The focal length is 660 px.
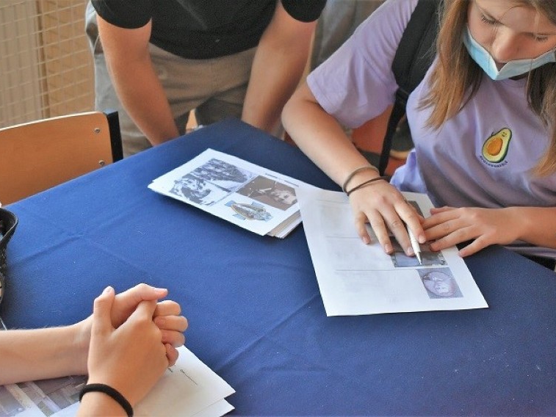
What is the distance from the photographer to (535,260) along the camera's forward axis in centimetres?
126

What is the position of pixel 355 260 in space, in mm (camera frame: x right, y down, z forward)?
(125, 85, 1073)

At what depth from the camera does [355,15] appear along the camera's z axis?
2.45 meters

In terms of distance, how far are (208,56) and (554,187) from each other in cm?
91

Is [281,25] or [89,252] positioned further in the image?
[281,25]

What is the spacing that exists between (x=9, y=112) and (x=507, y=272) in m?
1.88

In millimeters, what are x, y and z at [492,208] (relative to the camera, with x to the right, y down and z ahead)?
(422, -1, 1302)

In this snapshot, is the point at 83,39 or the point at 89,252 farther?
the point at 83,39

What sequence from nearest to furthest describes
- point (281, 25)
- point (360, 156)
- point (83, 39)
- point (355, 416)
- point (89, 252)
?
point (355, 416) < point (89, 252) < point (360, 156) < point (281, 25) < point (83, 39)

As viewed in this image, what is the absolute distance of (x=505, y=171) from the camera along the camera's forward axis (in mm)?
1269

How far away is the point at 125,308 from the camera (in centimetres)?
88

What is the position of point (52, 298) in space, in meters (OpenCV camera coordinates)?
(-0.32, 0.13, 0.95)

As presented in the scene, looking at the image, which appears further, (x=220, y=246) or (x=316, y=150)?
(x=316, y=150)

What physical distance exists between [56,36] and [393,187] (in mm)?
1673

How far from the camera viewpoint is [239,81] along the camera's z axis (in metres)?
1.80

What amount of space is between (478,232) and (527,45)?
0.33 meters

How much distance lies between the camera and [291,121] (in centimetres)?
141

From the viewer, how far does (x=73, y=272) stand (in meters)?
1.00

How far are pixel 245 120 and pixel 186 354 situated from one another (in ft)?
3.17

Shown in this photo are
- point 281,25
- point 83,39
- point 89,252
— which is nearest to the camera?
point 89,252

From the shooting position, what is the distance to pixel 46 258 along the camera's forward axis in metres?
1.02

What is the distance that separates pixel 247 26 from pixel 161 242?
2.58ft

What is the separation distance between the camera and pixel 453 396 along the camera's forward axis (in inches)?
33.6
